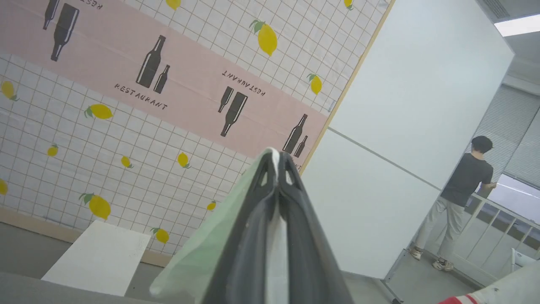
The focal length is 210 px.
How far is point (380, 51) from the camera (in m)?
1.07
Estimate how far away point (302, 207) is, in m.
0.07
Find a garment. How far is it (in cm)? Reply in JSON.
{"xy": [473, 172], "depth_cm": 228.2}
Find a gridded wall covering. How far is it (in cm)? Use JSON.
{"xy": [120, 156], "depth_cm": 74.0}
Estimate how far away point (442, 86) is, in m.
1.22
